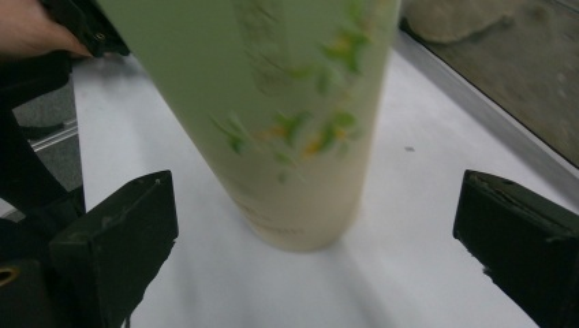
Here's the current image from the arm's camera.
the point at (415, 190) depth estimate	19.3 cm.
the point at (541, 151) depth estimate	19.6 cm.
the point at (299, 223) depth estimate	13.9 cm.
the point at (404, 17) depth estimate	26.4 cm.
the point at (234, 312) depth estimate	17.0 cm.
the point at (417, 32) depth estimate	25.8 cm.
